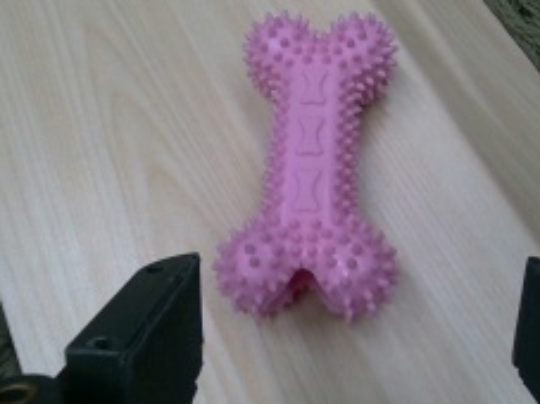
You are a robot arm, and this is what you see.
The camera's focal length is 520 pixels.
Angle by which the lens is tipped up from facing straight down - 27°
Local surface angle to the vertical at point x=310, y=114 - 88°
